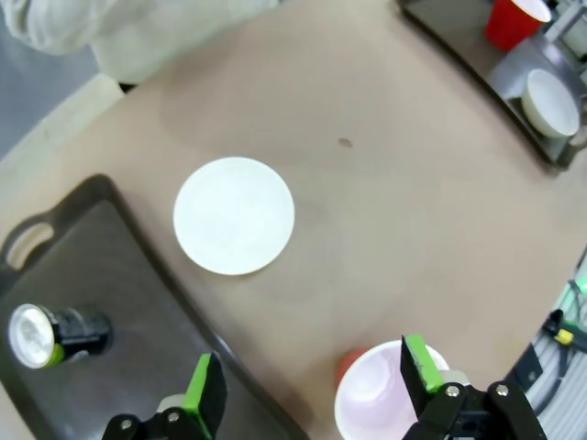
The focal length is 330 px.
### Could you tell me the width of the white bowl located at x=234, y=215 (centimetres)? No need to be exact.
11 cm

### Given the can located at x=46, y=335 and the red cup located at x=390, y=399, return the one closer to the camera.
the can

